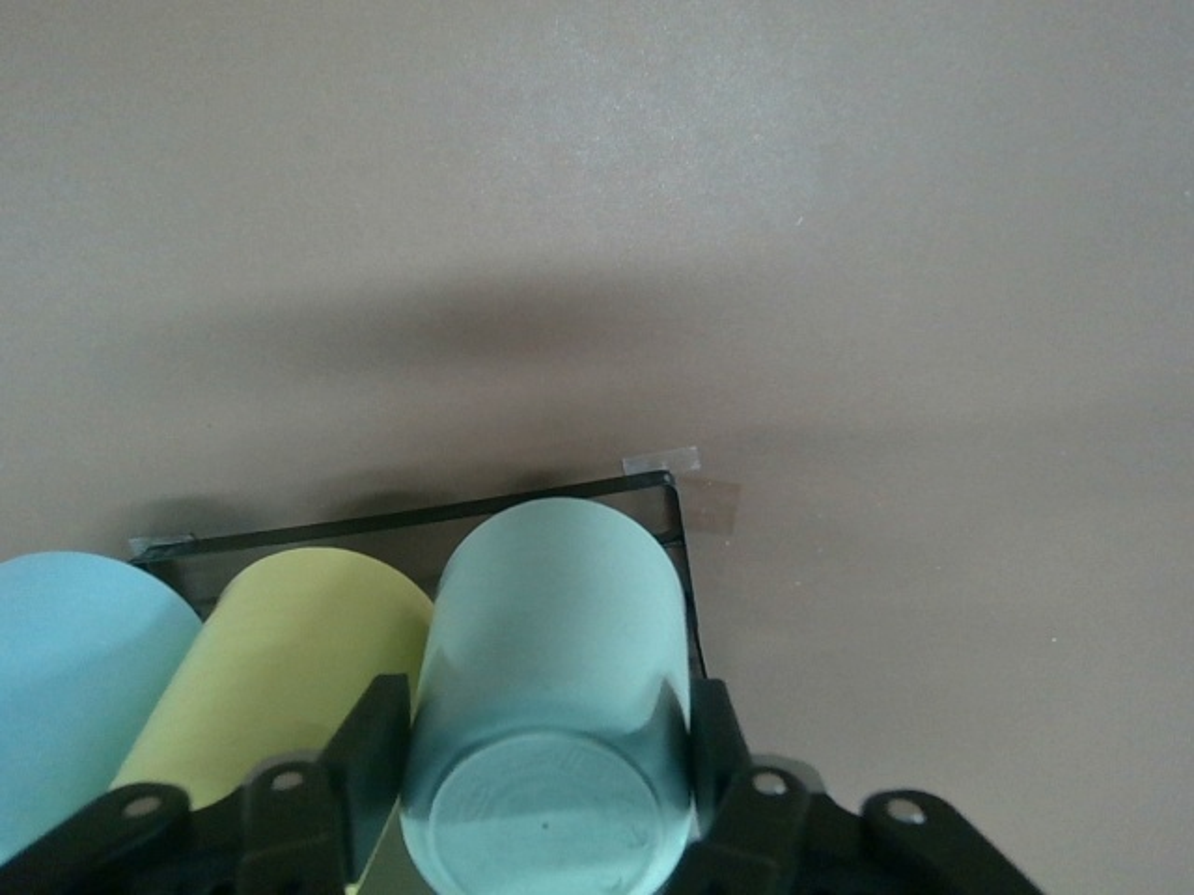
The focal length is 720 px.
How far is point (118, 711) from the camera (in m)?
0.18
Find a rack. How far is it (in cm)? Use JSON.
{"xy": [467, 509], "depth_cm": 29.2}
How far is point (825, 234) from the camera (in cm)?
26.3
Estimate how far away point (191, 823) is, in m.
0.11
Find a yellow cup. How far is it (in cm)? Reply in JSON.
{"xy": [280, 653], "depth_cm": 17.7}
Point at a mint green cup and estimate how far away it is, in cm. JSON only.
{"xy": [551, 634], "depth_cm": 14.8}
